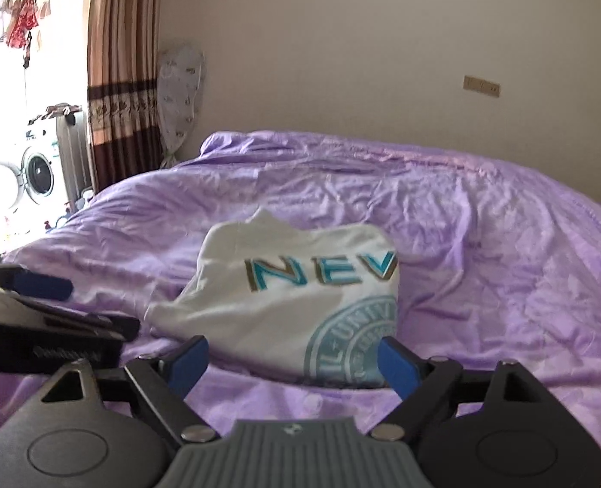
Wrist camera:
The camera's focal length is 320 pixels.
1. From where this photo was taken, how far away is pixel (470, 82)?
around 164.0 cm
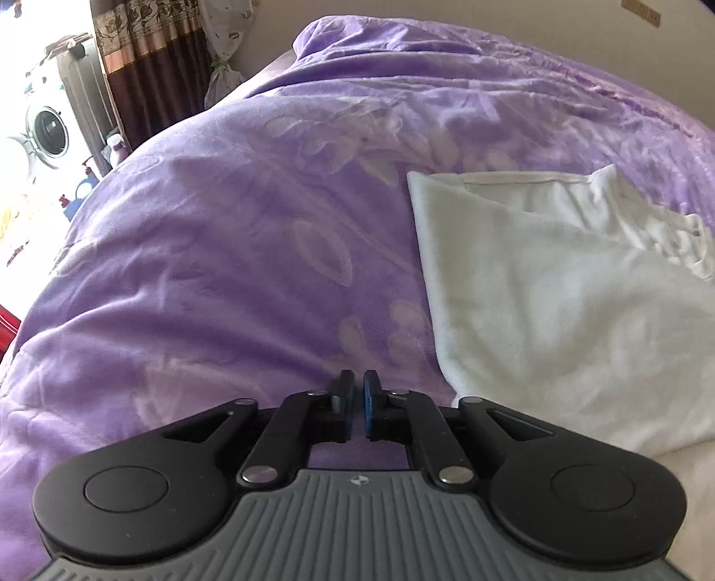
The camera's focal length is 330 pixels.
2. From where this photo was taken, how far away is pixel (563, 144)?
around 28.1 cm
